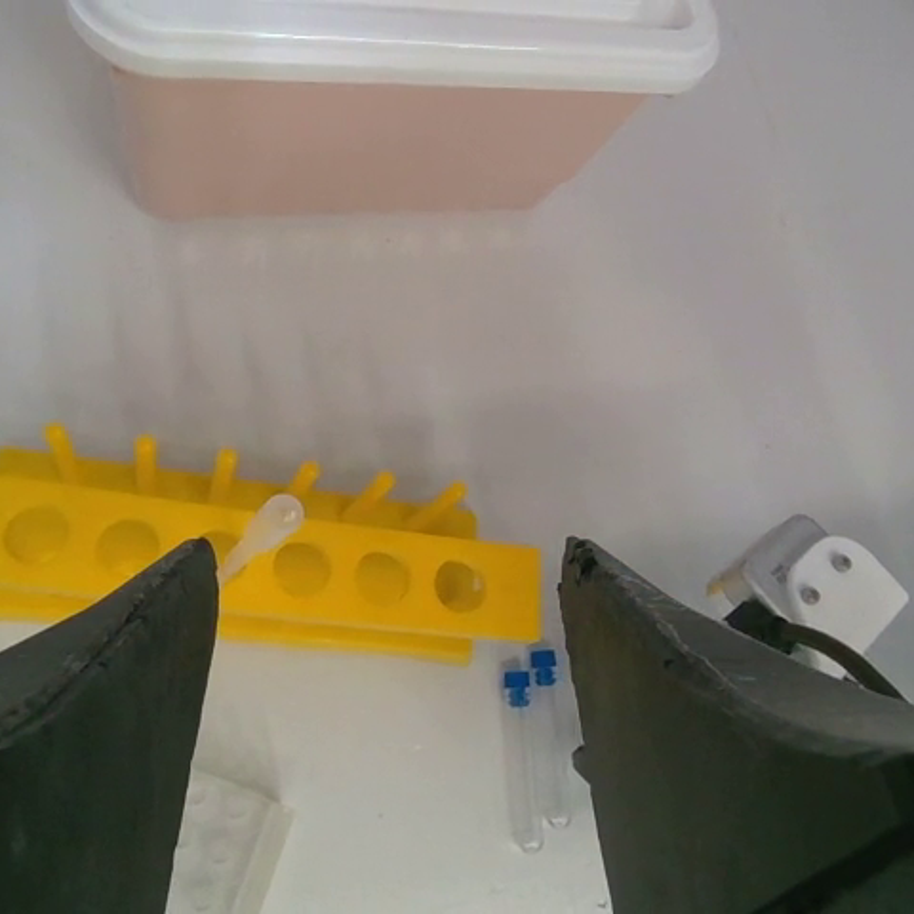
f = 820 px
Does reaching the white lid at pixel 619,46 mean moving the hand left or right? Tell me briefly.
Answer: right
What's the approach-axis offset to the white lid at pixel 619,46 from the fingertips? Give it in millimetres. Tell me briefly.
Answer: Approx. 289 mm.
